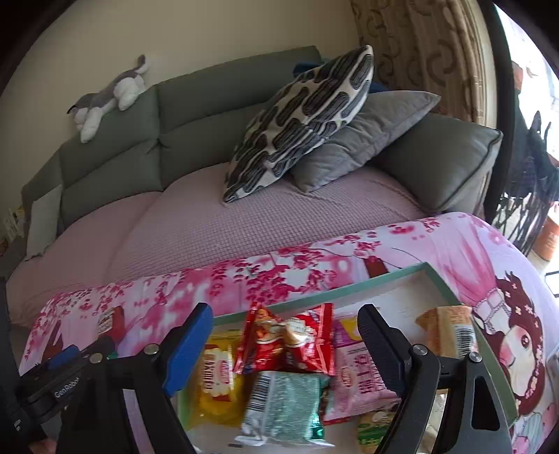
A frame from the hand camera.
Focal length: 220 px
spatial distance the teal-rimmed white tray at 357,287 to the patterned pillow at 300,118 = 11.8 inches
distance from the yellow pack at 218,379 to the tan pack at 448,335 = 7.5 inches
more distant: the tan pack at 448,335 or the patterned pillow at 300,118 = The patterned pillow
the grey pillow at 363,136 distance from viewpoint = 15.0 inches
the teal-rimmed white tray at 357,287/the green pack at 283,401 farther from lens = The teal-rimmed white tray
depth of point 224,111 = 29.1 inches
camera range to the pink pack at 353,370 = 5.5 inches
